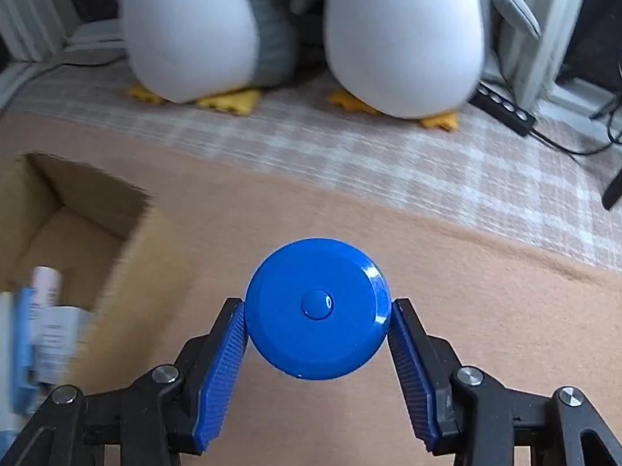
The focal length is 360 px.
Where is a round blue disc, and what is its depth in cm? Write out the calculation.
Location: (316, 302)
Opposite edges: (244, 309), (390, 309)
Span in the image = 390 - 244 = 146 px
Actual span ~ 4.7 cm
Depth = focal length * actual span / span in the image = 360 * 4.7 / 146 = 11.6 cm
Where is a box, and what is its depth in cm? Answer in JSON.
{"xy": [61, 214], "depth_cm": 23.4}
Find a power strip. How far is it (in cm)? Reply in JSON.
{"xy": [485, 97], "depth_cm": 27.0}
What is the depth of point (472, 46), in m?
0.203
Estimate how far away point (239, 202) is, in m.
0.233
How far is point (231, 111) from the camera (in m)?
0.292
